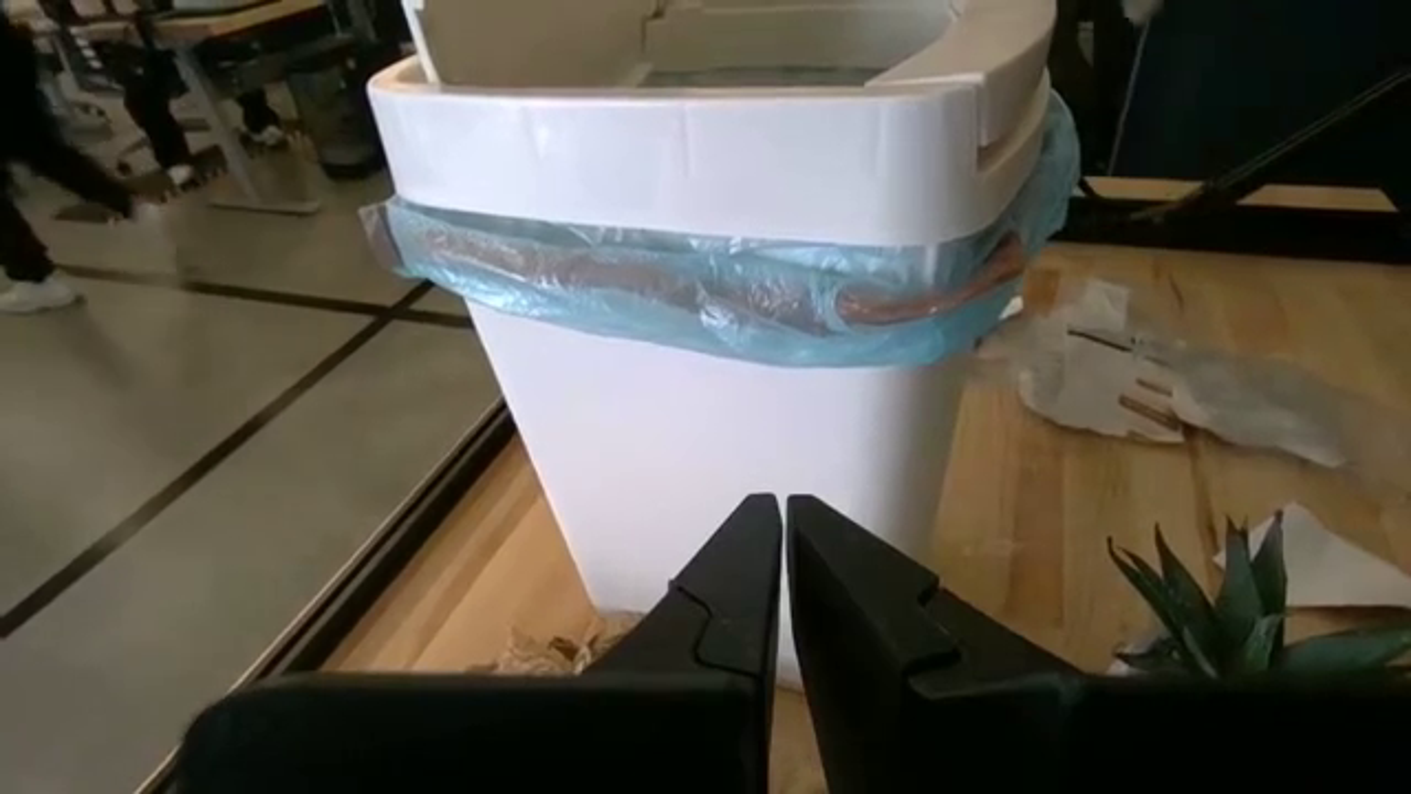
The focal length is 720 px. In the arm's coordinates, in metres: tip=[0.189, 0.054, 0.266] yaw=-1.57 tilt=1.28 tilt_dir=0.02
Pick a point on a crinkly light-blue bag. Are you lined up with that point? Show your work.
Crinkly light-blue bag: pixel (728, 287)
Spot straight below the gripper: below the picture
Gap right in the picture ≈ -0.007 m
Gap up in the picture ≈ 0.107 m
Picture right, in the arm's axes = (cos(yaw), sin(yaw)) = (cos(-1.57), sin(-1.57)) = (0.001, -1.000)
Picture up, in the arm's axes = (-sin(yaw), cos(yaw)) = (1.000, 0.001)
Move = gap right × picture right + gap up × picture up = -0.007 × (0.001, -1.000) + 0.107 × (1.000, 0.001) = (0.107, 0.007) m
Goal = tip + move = (0.189, 0.054) + (0.107, 0.007) = (0.296, 0.061) m
Length of the move = √(0.107² + 0.007²) = 0.107 m
Lined up (within 0.02 m)? 0.107 ≥ 0.02, so no
